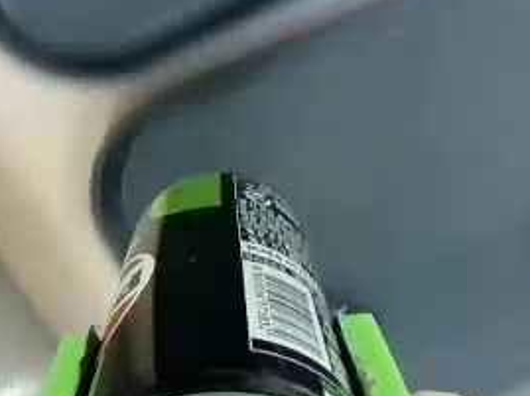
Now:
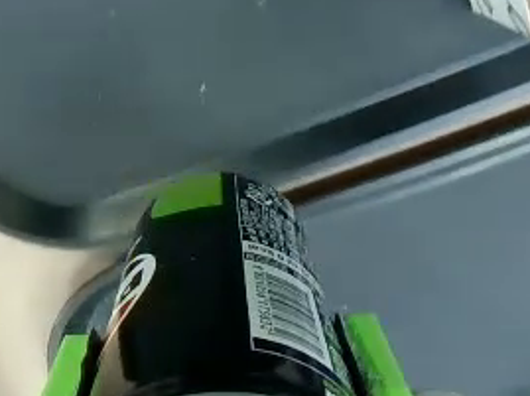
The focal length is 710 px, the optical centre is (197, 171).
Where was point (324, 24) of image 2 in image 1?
out of view
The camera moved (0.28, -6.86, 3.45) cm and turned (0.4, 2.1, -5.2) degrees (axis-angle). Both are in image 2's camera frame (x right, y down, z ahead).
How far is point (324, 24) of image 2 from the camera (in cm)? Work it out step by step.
In image 1: out of view, so can't triangulate
Depth ≈ 25.4 cm
